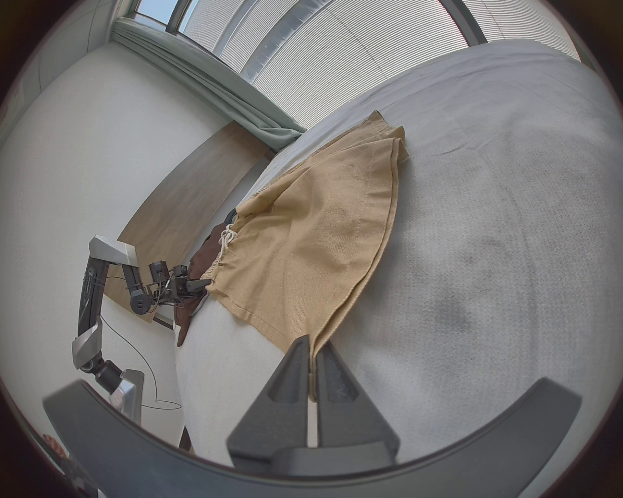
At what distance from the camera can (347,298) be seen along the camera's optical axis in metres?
0.096

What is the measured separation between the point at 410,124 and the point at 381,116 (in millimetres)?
112

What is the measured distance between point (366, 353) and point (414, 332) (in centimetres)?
3.2

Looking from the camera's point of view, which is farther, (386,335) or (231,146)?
(231,146)

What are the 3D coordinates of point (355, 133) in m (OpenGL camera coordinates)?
(0.089, 0.229, -0.288)

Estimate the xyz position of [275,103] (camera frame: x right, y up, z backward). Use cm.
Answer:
(-25.3, 104.6, -95.8)

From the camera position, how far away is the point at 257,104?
930 mm

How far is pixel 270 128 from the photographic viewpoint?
3.407 ft

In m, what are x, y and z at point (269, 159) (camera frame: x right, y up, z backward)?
(-0.338, 0.740, -1.265)

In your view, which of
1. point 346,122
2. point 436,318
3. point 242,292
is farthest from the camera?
point 346,122

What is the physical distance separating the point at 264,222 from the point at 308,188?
0.445 ft

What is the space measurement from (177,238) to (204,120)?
92.9cm

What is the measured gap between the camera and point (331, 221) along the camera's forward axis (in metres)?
0.128

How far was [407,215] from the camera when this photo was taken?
0.125 metres

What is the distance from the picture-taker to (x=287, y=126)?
3.474ft

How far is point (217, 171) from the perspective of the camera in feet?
3.246

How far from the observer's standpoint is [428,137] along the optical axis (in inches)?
5.88

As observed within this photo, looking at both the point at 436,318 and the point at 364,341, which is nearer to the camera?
the point at 436,318

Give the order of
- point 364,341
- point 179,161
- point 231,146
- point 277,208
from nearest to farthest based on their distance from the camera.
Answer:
1. point 364,341
2. point 277,208
3. point 179,161
4. point 231,146

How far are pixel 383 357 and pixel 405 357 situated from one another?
0.013m

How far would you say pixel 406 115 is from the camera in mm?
218

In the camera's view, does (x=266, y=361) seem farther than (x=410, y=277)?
Yes

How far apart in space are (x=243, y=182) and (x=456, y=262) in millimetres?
1273
